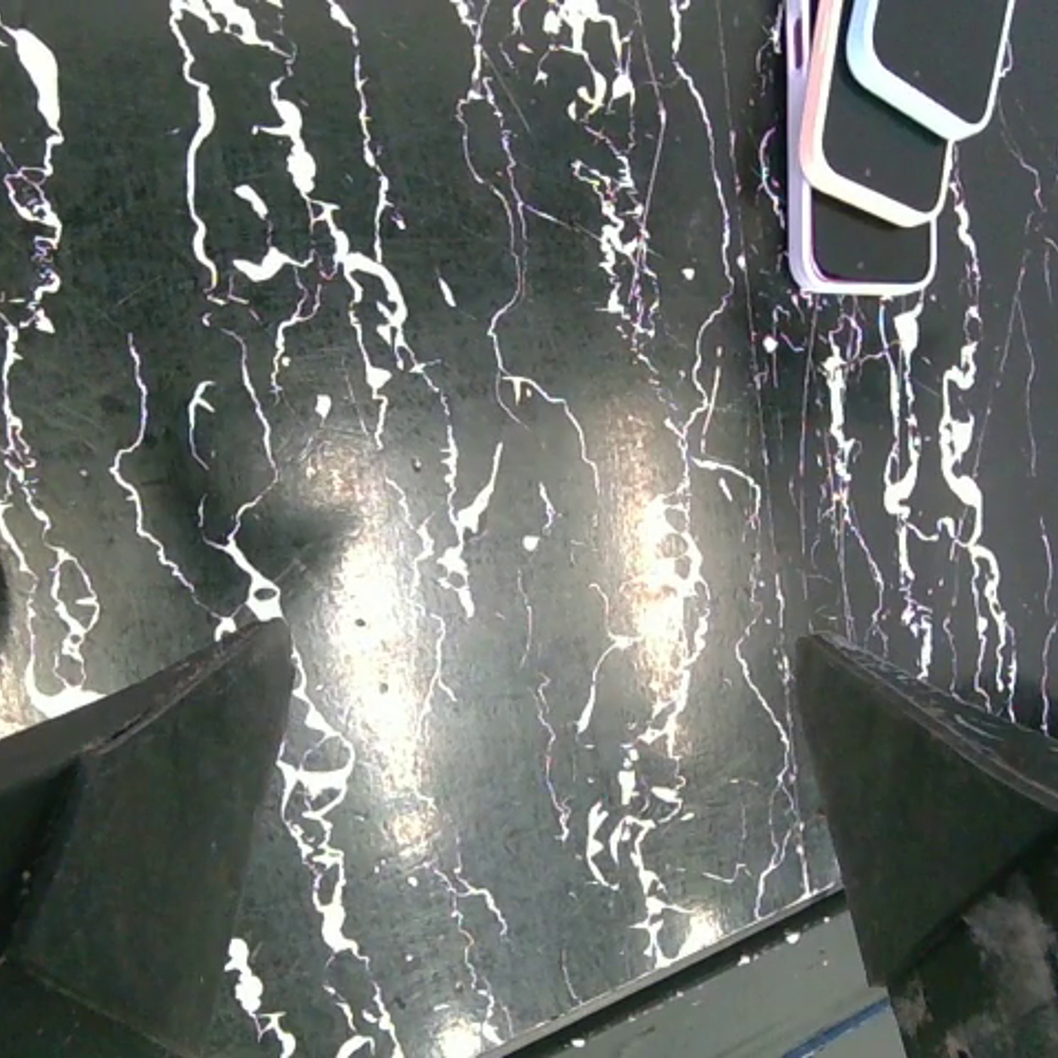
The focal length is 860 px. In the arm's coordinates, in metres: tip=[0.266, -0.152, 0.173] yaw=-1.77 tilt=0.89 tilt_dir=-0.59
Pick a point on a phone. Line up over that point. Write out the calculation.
Phone: pixel (940, 71)
Spot straight below the gripper: (345, 562)
Offset right in the picture ≈ 0.227 m
Offset up in the picture ≈ 0.197 m
Picture right, in the arm's axes = (cos(yaw), sin(yaw)) = (cos(-1.77), sin(-1.77)) = (-0.198, -0.980)
Picture up, in the arm's axes = (-sin(yaw), cos(yaw)) = (0.980, -0.198)
Move = offset right × picture right + offset up × picture up = 0.227 × (-0.198, -0.980) + 0.197 × (0.980, -0.198) = (0.148, -0.261) m
Target = tip + move = (0.266, -0.152) + (0.148, -0.261) = (0.414, -0.413) m
Length of the move = √(0.148² + (-0.261)²) = 0.300 m
Lined up before the move (within 0.02 m)? 0.300 ≥ 0.02, so no
